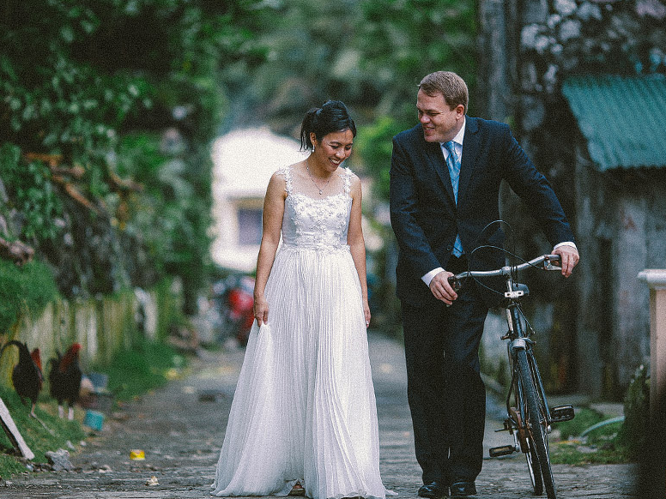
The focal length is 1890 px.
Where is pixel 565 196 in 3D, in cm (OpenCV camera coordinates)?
(255, -58, 2078)

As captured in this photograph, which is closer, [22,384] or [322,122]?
[322,122]

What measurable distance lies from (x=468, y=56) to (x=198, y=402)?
43.2ft

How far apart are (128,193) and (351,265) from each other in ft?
54.3

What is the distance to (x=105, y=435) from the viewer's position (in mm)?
16844

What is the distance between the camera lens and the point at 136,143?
30937 millimetres

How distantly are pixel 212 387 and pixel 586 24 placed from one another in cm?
774

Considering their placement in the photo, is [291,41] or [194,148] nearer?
[194,148]

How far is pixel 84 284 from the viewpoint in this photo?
22.1m

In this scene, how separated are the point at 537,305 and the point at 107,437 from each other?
22.7ft

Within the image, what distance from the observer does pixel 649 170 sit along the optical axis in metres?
18.3

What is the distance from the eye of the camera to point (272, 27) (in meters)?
68.4

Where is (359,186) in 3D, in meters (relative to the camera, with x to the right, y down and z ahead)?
(0.16, -0.38, 11.51)

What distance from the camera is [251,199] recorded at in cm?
6556

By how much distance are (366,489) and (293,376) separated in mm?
1092

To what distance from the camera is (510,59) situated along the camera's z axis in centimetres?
2212

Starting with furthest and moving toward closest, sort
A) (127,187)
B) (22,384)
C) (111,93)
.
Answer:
(127,187) → (111,93) → (22,384)

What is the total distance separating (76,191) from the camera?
22016mm

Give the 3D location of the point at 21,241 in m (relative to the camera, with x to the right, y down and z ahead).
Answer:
(-2.94, -0.08, 17.87)

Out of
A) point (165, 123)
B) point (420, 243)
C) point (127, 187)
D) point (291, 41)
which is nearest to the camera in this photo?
point (420, 243)

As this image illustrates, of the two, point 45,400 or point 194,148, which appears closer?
point 45,400

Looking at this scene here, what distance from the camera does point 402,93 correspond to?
2516 inches

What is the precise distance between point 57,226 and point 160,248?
13.2 metres
